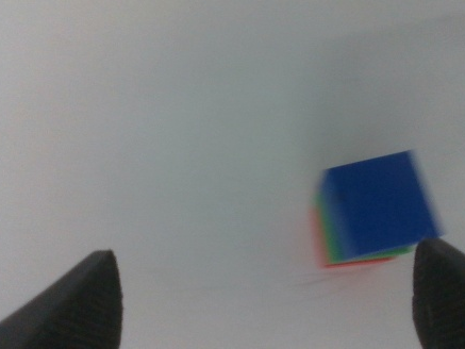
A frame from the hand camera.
Tell me the along-axis distance from the gripper's tips to the blue cube at <381, 202>. [millimetres] Leave out the unit. -> 143
How far sideways must you move the gripper to be aligned with the blue cube at <381, 202>, in millimetres? -> right by 65
